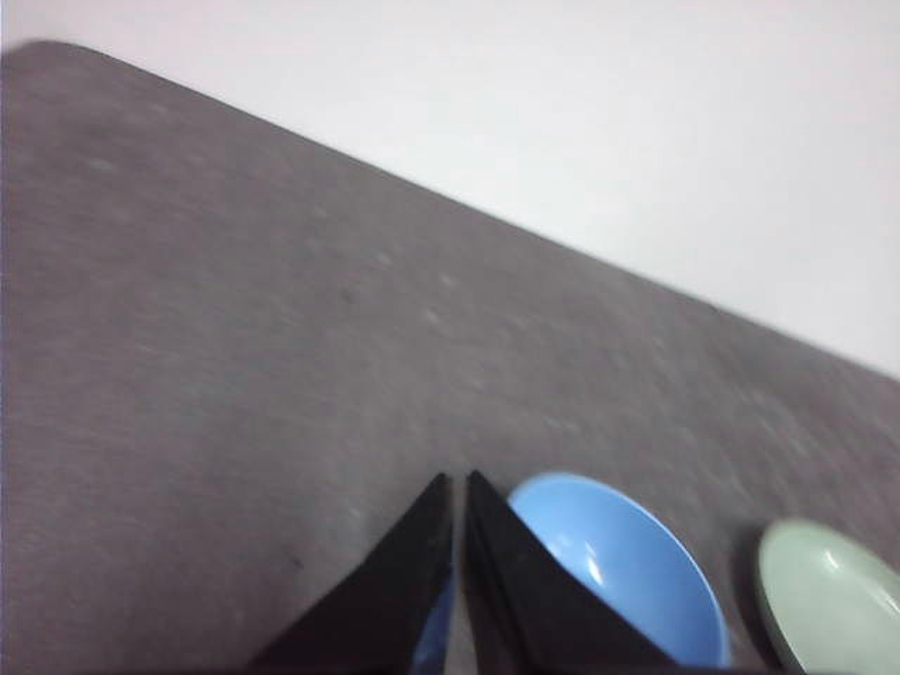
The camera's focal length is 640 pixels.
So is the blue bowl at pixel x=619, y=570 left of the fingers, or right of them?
I'm going with right.
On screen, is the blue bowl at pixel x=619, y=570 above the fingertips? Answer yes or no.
No.
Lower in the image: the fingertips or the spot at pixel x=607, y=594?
In the image, the spot at pixel x=607, y=594 appears lower than the fingertips.
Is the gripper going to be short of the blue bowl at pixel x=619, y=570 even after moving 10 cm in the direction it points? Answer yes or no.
yes
